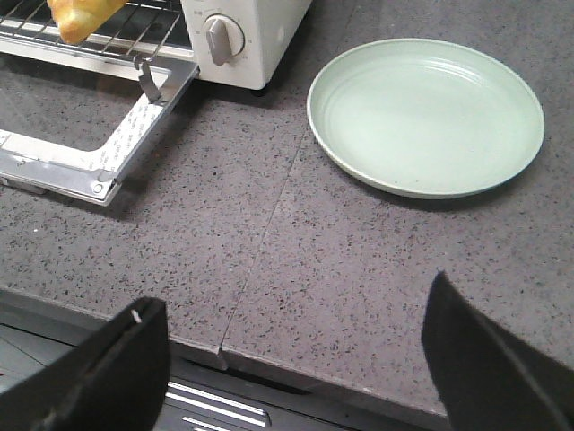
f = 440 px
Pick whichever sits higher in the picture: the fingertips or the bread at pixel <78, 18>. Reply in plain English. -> In the picture, the bread at pixel <78, 18> appears higher than the fingertips.
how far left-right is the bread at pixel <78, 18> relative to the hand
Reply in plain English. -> 17cm left to line up with the bread at pixel <78, 18>.
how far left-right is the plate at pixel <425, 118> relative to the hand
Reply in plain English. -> 12cm right to line up with the plate at pixel <425, 118>.
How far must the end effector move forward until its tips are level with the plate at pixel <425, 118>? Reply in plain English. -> About 31cm.
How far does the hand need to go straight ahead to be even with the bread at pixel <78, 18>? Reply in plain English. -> Approx. 30cm.
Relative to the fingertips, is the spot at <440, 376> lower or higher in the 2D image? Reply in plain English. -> In the 2D image, the spot at <440, 376> appears lower than the fingertips.
